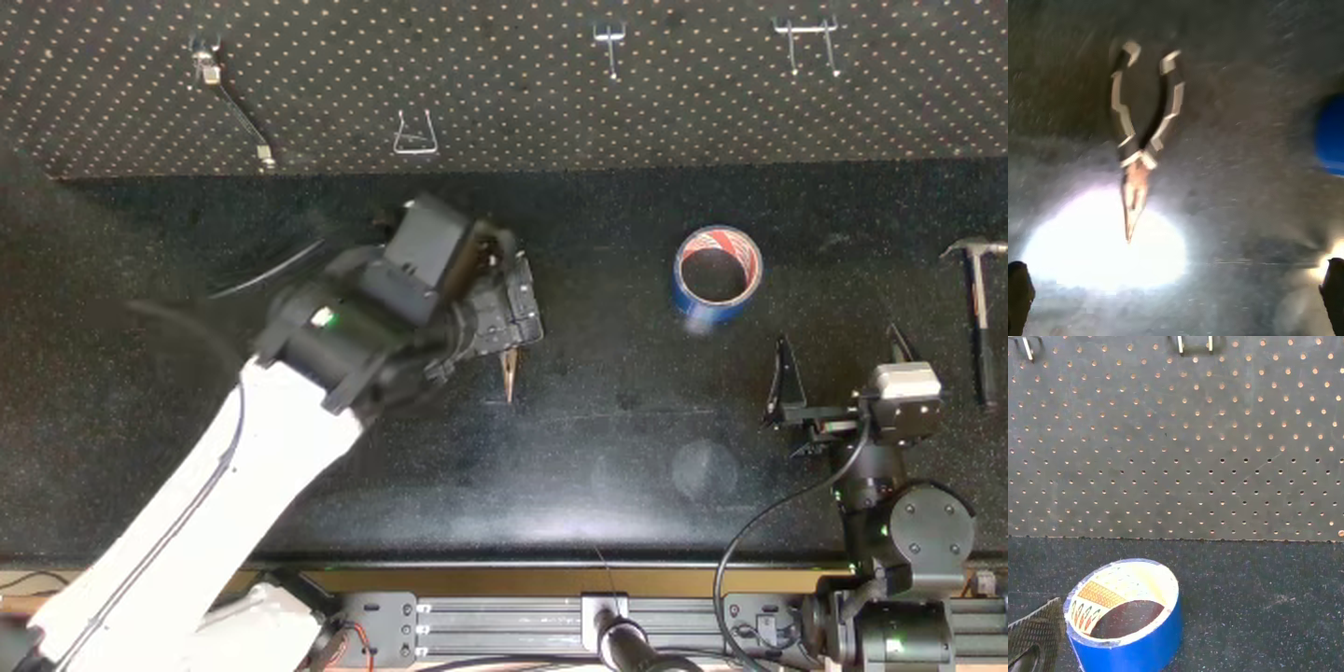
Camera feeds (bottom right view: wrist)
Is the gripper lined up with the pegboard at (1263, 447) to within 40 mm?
No.
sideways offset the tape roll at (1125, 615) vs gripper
78 mm to the left.
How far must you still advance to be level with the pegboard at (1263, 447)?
249 mm.
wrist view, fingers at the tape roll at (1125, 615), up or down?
Down.
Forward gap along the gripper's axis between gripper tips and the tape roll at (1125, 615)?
131 mm.
